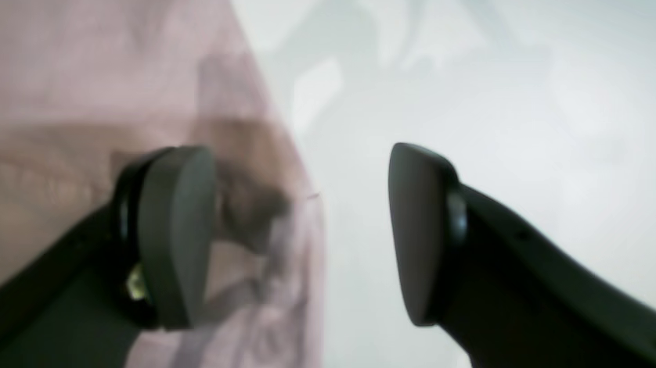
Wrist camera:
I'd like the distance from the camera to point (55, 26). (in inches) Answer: 6.0 in.
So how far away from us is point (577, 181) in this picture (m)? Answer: 0.176 m.
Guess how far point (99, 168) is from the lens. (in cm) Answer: 16.0 cm.
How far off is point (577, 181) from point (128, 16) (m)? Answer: 0.183 m.
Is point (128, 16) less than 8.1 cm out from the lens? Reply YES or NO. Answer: NO.
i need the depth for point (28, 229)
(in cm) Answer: 16.2 cm.
